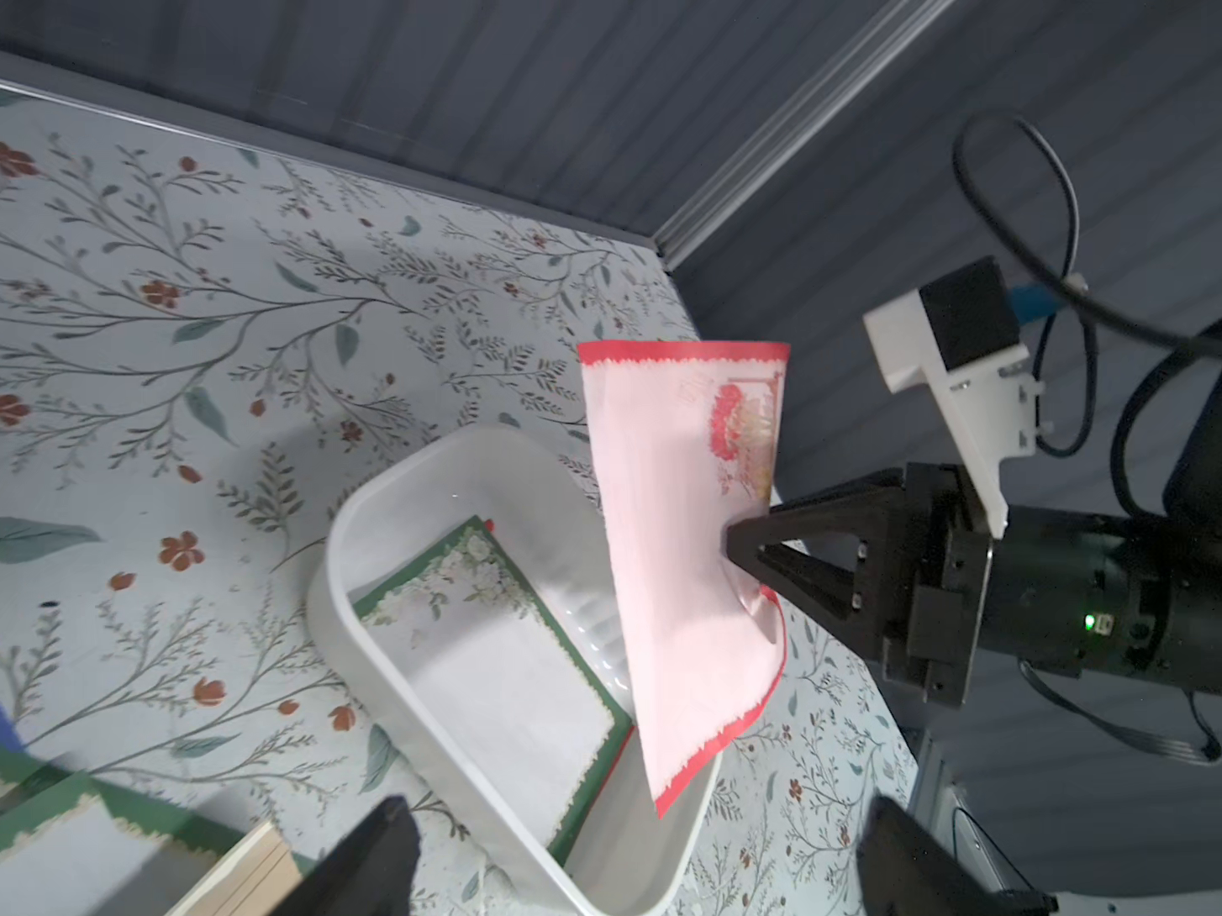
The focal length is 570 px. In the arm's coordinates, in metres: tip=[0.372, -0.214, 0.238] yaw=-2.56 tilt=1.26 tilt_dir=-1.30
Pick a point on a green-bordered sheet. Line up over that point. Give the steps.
Green-bordered sheet: at (512, 674)
Spot straight below the gripper: (245, 911)
Gap right in the picture ~ 0.099 m
Gap up in the picture ~ 0.117 m
Picture right, in the arm's axes = (cos(yaw), sin(yaw)) = (cos(-2.56), sin(-2.56)) = (-0.836, -0.549)
Picture up, in the arm's axes = (-sin(yaw), cos(yaw)) = (0.549, -0.836)
Move = gap right * picture right + gap up * picture up = 0.099 * (-0.836, -0.549) + 0.117 * (0.549, -0.836) = (-0.019, -0.152) m
Target = tip + move = (0.372, -0.214) + (-0.019, -0.152) = (0.353, -0.366) m
Length of the move = sqrt((-0.019)**2 + (-0.152)**2) = 0.153 m
Lined up already (within 0.02 m)? 0.153 >= 0.02, so no
